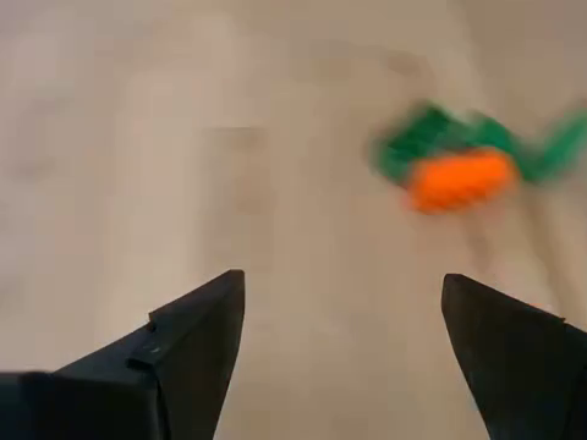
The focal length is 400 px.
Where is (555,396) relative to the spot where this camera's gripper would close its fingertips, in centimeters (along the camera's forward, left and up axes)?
(-4.7, -2.8, -0.9)

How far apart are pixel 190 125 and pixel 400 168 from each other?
0.496 feet

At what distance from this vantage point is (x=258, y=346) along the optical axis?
0.230 meters

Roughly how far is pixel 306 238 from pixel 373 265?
4.7 centimetres

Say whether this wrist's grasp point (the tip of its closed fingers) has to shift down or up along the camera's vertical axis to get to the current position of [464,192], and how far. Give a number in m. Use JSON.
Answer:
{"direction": "up", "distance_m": 0.038}

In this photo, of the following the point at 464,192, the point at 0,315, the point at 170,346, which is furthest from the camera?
the point at 464,192

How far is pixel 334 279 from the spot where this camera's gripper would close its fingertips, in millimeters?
144

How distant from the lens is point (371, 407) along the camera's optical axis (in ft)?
0.730

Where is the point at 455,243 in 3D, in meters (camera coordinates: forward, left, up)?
(0.270, -0.113, -0.017)

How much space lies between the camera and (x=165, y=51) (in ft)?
1.012

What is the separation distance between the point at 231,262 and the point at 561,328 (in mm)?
200

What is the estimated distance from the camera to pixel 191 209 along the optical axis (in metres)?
0.259

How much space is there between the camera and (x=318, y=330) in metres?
0.237

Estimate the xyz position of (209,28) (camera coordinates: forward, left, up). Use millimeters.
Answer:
(323, 67, 155)

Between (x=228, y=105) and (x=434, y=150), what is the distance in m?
0.153

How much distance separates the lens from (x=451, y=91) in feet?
1.071

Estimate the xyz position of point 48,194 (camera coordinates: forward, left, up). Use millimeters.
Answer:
(253, 153, 16)

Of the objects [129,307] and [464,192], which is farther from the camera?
[464,192]

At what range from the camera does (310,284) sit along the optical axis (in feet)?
0.813

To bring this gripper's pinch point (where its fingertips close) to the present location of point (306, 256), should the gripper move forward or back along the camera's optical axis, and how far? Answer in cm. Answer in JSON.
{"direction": "forward", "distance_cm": 14.6}

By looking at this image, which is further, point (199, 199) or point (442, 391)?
point (199, 199)

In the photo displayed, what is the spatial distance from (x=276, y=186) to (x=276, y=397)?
133 mm

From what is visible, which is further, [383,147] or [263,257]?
[383,147]

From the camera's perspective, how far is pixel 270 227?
260mm

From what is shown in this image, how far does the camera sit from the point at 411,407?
0.225m

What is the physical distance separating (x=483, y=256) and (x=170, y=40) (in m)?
0.285

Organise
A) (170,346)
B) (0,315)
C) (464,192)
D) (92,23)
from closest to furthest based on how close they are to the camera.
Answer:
(170,346), (0,315), (464,192), (92,23)
